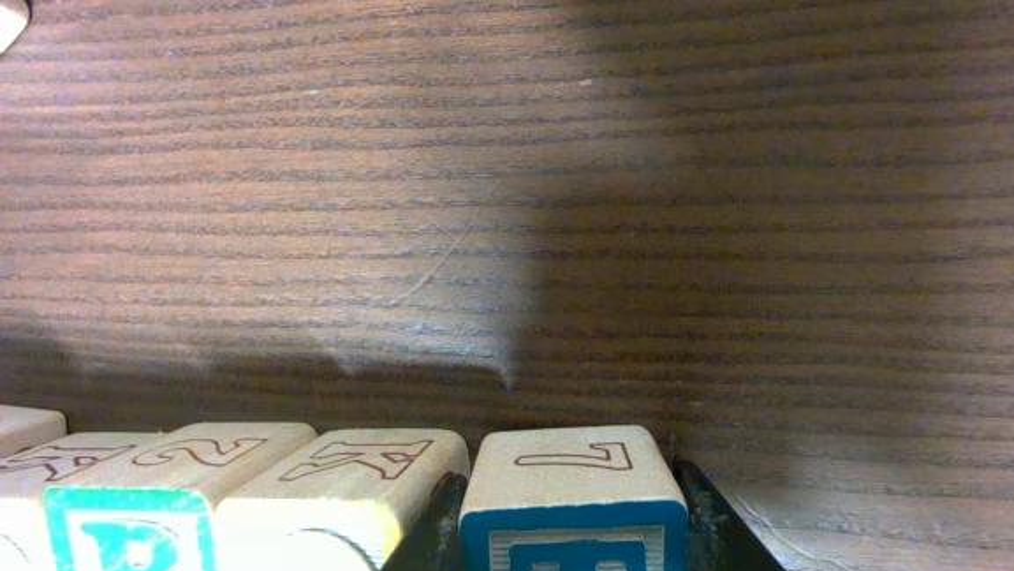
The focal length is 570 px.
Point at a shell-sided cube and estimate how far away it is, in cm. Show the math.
Pixel: (573, 508)
Edges: (462, 530), (687, 530)
Span in the image = 687 − 462 = 225 px
Real span ≈ 3.0 cm
Distance = focal length × real span / span in the image = 570 × 3.0 / 225 = 7.6 cm
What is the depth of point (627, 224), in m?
0.098
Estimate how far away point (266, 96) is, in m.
0.105
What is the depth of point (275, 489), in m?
0.087
